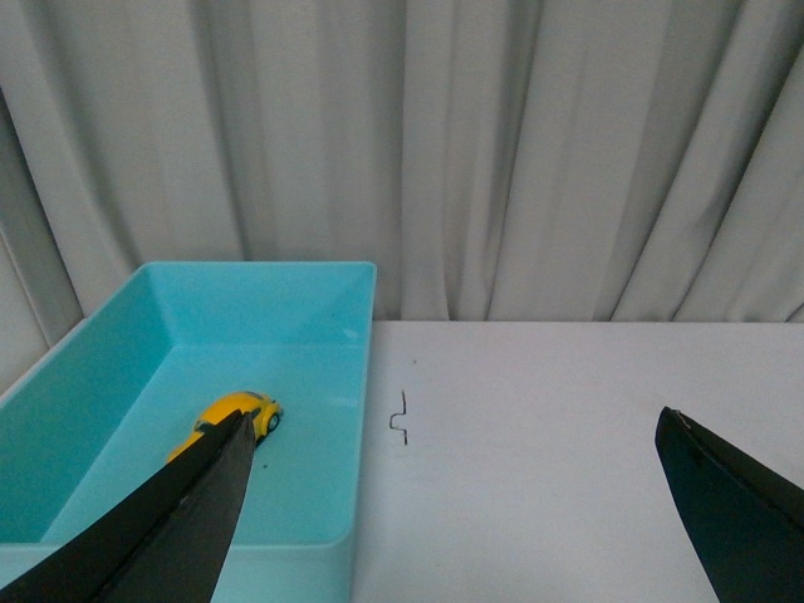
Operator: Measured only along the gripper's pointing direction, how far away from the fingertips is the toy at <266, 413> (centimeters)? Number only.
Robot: 25.3
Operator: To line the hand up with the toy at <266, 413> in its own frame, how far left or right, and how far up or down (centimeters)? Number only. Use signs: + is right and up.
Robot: [-12.5, -22.7]
